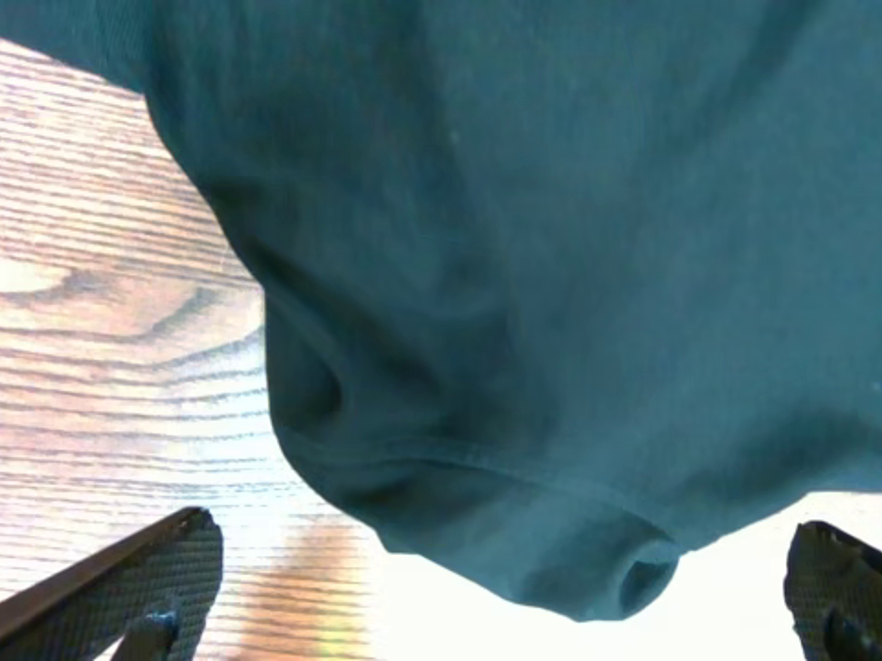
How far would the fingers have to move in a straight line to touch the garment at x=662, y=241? 13.7 centimeters
